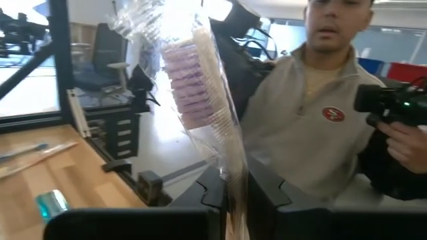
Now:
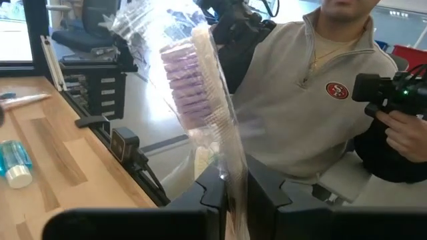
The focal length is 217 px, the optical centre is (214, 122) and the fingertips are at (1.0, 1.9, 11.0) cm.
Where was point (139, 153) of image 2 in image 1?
[163, 193]
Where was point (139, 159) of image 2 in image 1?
[164, 198]
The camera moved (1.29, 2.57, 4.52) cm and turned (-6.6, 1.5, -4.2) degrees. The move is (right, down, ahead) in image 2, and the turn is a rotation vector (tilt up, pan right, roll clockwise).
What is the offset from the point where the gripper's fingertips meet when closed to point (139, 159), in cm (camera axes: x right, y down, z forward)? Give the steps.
Same point in image 1: (164, 198)
Lens distortion: small
Corrected for the turn = (164, 198) rotated by (6.6, -1.5, 4.2) degrees = (155, 167)
Parallax in x = 155 - 139 = 16 px
Pixels from centre = 155 - 214 = -59 px
Depth = (focal length * move right - pixels from centre * move ahead) / parallax = (217 * 1.29 - (-59) * 4.52) / 16 = (279.93 - (-266.68)) / 16 = 546.61 / 16 = 34.2 cm
Right of the camera = (x - centre x) * depth / focal length = (139 - 214) * 34.2 / 217 = -11.8 cm
Down from the camera = (y - centre y) * depth / focal length = (159 - 122) * 34.2 / 217 = 5.8 cm
Offset = (right, down, depth) - fingertips = (-11.8, 5.8, 34.2) - (1.0, 1.9, 11.0) = (-12.8, 3.9, 23.2) cm
Between the fingers? no
